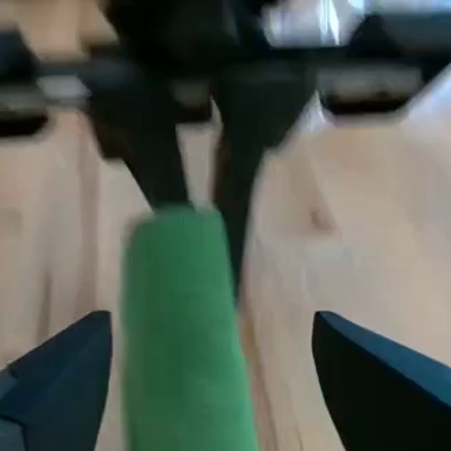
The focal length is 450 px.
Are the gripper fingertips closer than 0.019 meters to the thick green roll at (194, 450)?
Nope
